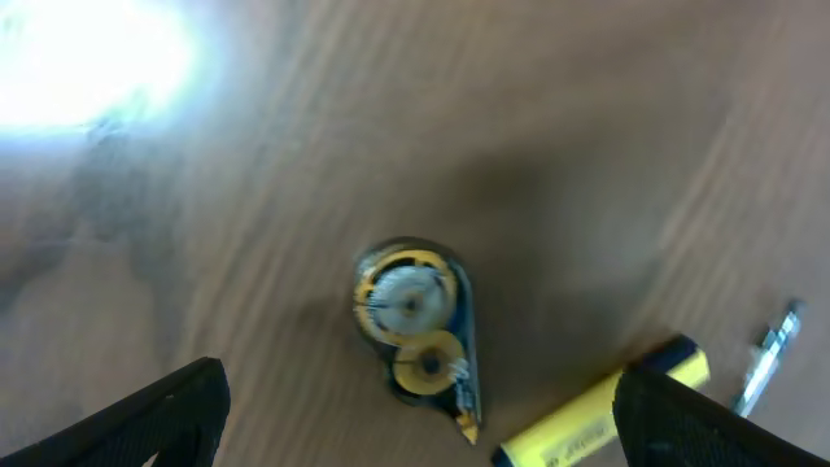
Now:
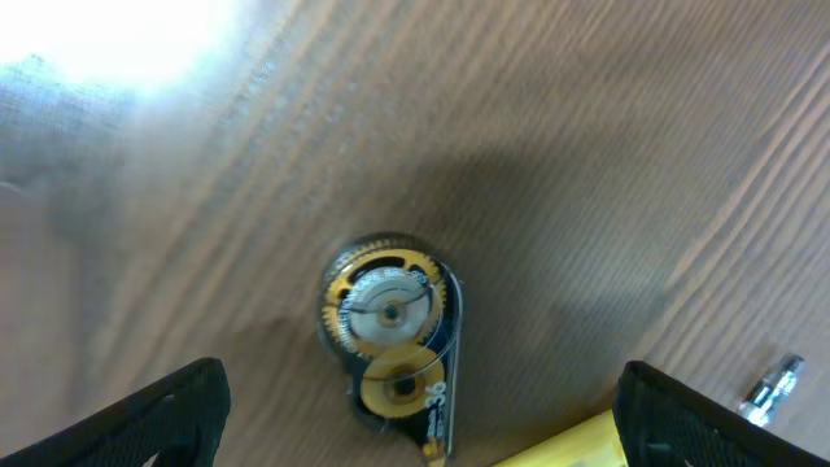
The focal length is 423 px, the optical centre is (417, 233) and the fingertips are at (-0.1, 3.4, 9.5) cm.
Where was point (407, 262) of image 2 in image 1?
[420, 260]
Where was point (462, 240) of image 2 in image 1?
[464, 235]
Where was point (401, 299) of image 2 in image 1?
[418, 292]
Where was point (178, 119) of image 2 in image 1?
[218, 172]
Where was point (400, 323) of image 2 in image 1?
[420, 313]
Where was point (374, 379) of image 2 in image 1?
[404, 362]
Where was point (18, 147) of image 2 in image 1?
[104, 212]
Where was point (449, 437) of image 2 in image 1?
[477, 407]
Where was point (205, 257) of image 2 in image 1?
[254, 277]
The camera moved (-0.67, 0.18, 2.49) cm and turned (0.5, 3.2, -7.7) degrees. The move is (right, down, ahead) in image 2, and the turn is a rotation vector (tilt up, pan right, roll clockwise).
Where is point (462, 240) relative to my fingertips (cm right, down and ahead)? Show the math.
Match in image 1: (464, 235)
Lens distortion: small
Without the rotation = (464, 235) rotated by (-0.5, -3.2, 7.7) degrees = (439, 243)
Parallax in x = 439 - 462 = -23 px
Pixels from centre = 439 - 417 = 22 px
Depth = (focal length * move right - pixels from centre * move ahead) / parallax = (423 * (-0.67) - 22 * 2.49) / (-23) = (-283.41 - 54.78) / (-23) = -338.19 / (-23) = 14.7 cm
Right of the camera = (x - centre x) * depth / focal length = (462 - 417) * 14.7 / 423 = 1.6 cm
Down from the camera = (y - centre y) * depth / focal length = (240 - 233) * 14.7 / 423 = 0.2 cm
Offset = (right, down, depth) - fingertips = (1.6, 0.2, 14.7) - (-0.1, 3.4, 9.5) = (1.7, -3.2, 5.2) cm
Is that point where the fingertips would close? no
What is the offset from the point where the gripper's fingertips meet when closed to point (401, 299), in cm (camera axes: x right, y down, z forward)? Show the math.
Match in image 1: (418, 292)
Lens distortion: small
Without the rotation = (418, 292) rotated by (-0.5, -3.2, 7.7) degrees = (386, 294)
Parallax in x = 386 - 401 = -15 px
Pixels from centre = 386 - 417 = -31 px
Depth = (focal length * move right - pixels from centre * move ahead) / parallax = (423 * (-0.67) - (-31) * 2.49) / (-15) = (-283.41 - (-77.19)) / (-15) = -206.22 / (-15) = 13.7 cm
Right of the camera = (x - centre x) * depth / focal length = (401 - 417) * 13.7 / 423 = -0.5 cm
Down from the camera = (y - centre y) * depth / focal length = (299 - 233) * 13.7 / 423 = 2.1 cm
Offset = (right, down, depth) - fingertips = (-0.5, 2.1, 13.7) - (-0.1, 3.4, 9.5) = (-0.4, -1.3, 4.2) cm
Is that point where the fingertips would close? no
